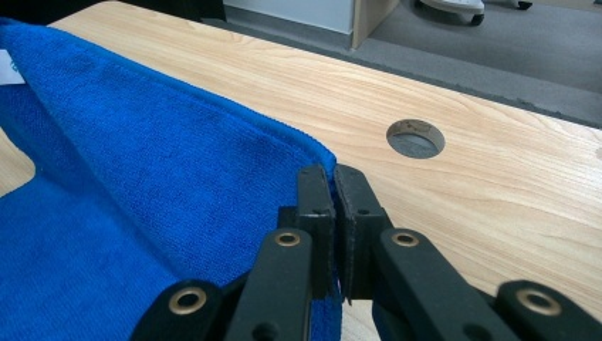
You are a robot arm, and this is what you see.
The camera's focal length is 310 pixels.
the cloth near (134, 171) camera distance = 18.7 centimeters.
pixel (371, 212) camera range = 7.8 centimeters.
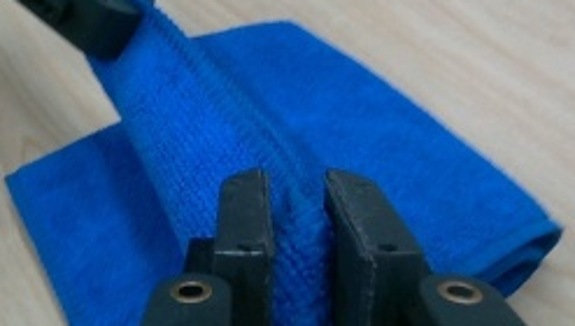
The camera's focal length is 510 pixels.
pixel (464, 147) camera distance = 19.0 centimeters.
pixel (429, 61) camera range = 25.5 centimeters.
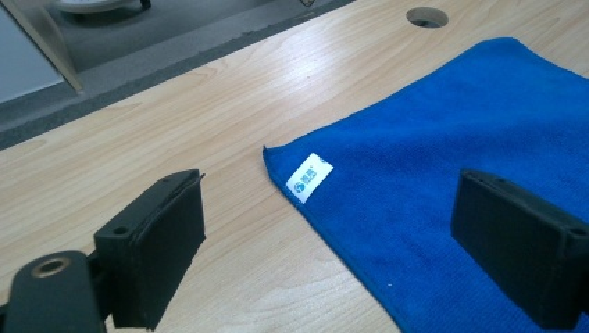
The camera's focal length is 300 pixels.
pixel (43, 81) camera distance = 112.0 centimeters.
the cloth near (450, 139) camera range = 24.6 centimeters.
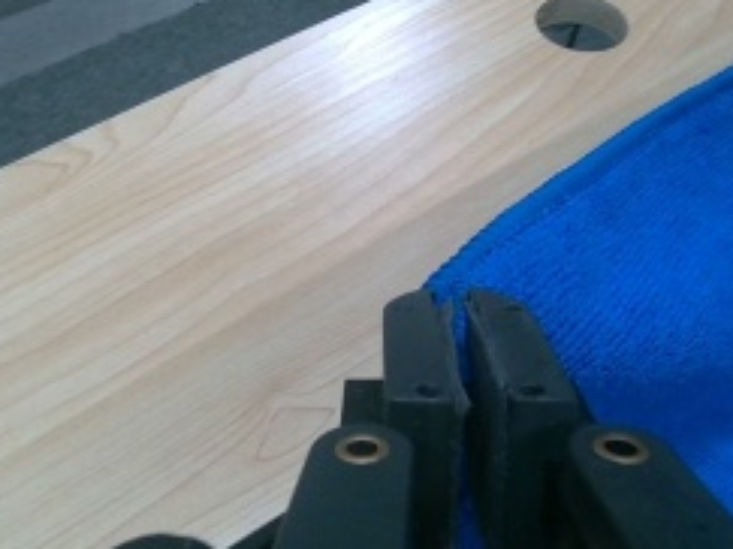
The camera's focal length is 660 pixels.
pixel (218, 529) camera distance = 20.8 centimeters.
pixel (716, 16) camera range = 35.5 centimeters.
